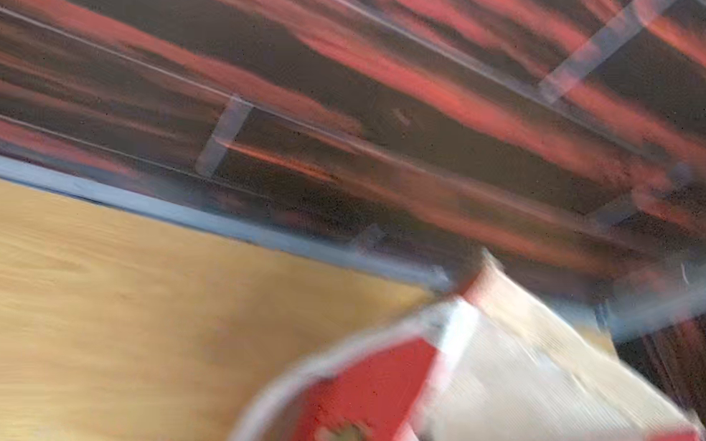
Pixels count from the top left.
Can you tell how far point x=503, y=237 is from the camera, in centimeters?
Looks like 62.6 centimeters.
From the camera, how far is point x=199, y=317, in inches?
Maybe 17.1 inches.
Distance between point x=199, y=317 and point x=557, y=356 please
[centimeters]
It comes to 28.8 centimeters.
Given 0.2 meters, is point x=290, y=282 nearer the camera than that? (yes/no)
no
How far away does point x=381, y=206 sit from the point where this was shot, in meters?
Roughly 0.537 meters from the viewpoint.
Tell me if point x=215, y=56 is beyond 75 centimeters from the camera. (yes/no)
no
